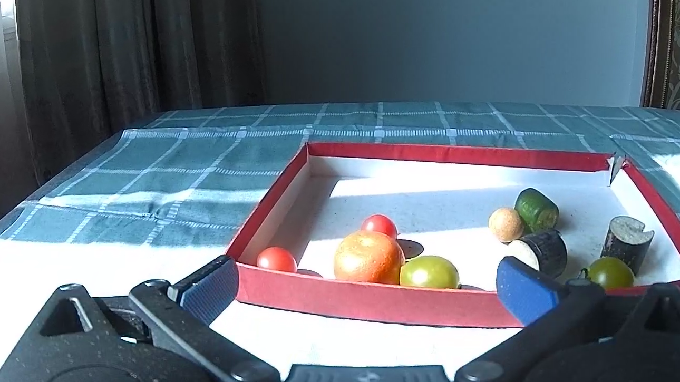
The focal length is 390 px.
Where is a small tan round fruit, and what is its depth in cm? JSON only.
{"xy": [506, 224], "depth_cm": 27.5}
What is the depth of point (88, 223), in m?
0.30
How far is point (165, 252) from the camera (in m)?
0.27
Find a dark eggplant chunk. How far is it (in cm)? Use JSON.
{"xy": [541, 250], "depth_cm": 22.0}
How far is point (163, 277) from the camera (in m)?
0.25
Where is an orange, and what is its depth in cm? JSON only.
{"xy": [369, 256], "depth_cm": 22.4}
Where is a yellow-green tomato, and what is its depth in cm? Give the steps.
Location: (429, 272)
Edges: (400, 272), (457, 272)
Size in the image = 457 − 400 = 57 px
True size ≈ 3.3 cm
Distance = focal length × true size / size in the image = 390 × 3.3 / 57 = 22.6 cm
